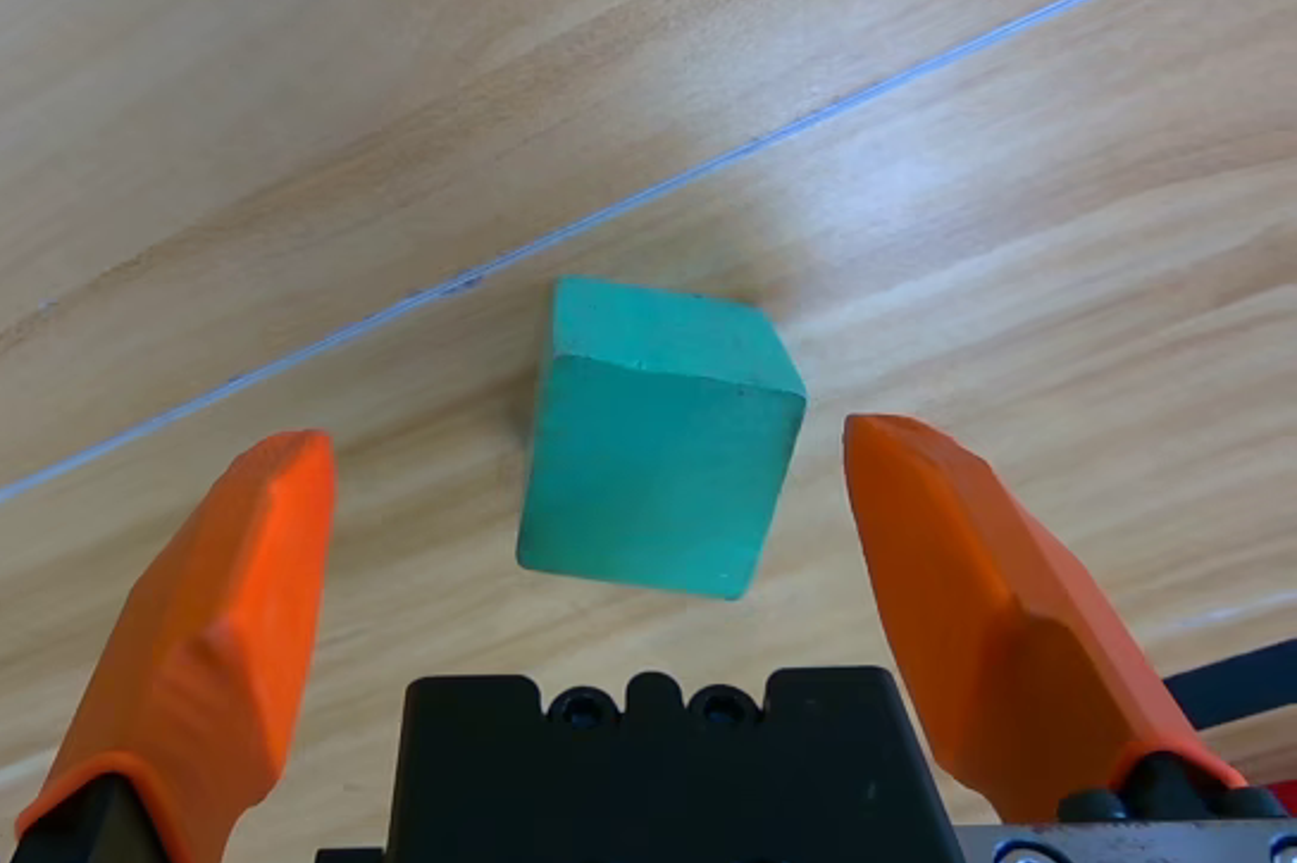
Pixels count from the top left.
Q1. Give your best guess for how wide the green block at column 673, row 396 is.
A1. 0.040 m.

